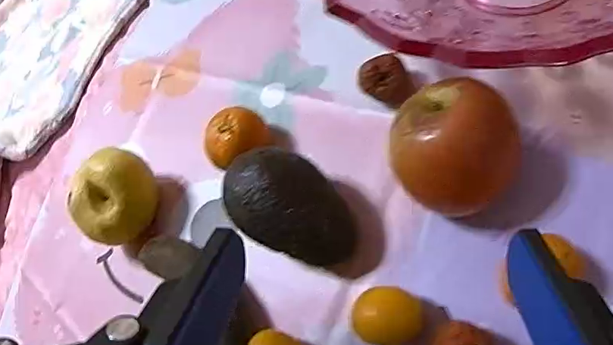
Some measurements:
**Question:** Between the apple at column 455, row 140 and the yellow fruit at column 388, row 318, which is tinier in actual size?
A. the yellow fruit
B. the apple
**Answer:** A

**Question:** If you use the small orange at column 236, row 130 as a reference, is the yellow fruit at column 388, row 318 on the left or the right in the photo?
A. right
B. left
**Answer:** A

**Question:** To drag the small orange at column 236, row 130 across to the yellow fruit at column 388, row 318, does it go up or down in the image?
A. down
B. up
**Answer:** A

**Question:** Is the dark avocado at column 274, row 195 less than 0.02 metres wide from edge to edge?
A. Yes
B. No
**Answer:** B

**Question:** The dark avocado is the destination. Which way should the yellow fruit at column 388, row 318 be pushed: left or right?
A. left
B. right
**Answer:** A

